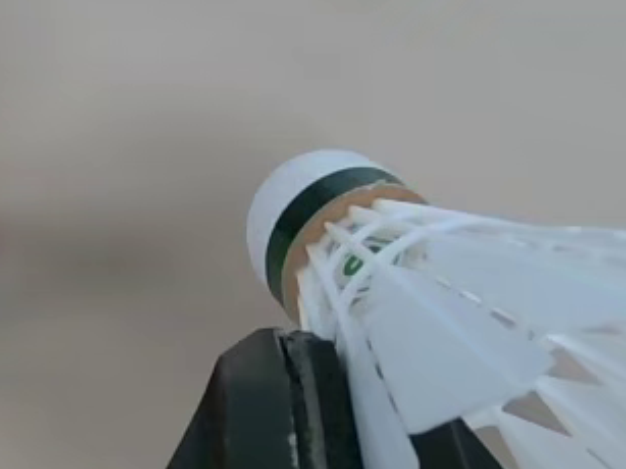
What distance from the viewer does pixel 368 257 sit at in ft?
0.329

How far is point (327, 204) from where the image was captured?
4.57 inches

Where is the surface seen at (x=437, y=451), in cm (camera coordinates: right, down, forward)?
(1.0, 1.9, 6.8)

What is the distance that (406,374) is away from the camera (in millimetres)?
77

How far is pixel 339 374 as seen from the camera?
7.6 centimetres

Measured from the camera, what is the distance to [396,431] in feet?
0.227

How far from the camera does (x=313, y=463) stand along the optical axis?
6.5 centimetres

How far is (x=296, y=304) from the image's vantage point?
0.367 ft

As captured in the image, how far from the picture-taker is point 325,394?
7.2cm

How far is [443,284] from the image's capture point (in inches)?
3.86
